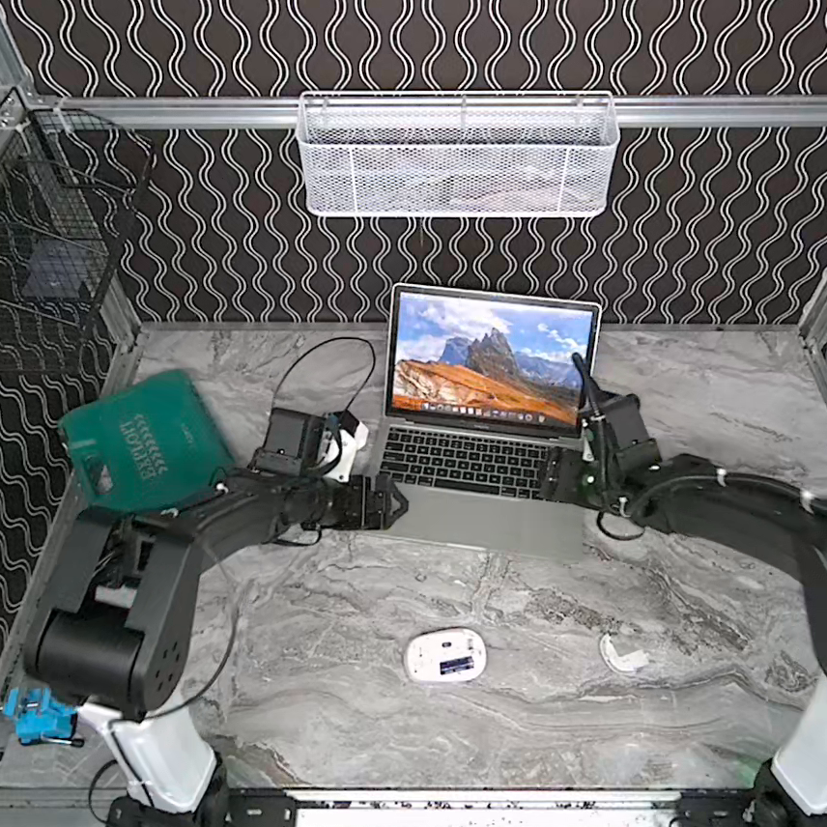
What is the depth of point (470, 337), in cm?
105.0
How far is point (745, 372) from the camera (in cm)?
118.1
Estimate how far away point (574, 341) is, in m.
1.045
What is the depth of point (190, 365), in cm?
119.4
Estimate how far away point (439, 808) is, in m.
0.785
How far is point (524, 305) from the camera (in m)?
1.040
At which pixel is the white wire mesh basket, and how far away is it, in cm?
(360, 156), 104.8 cm
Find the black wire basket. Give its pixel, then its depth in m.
(33, 244), 0.998 m
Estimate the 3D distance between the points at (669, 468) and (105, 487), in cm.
74.2
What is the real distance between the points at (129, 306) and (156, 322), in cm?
5.1
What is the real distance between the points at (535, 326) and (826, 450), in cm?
47.5
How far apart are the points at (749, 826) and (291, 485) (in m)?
0.594
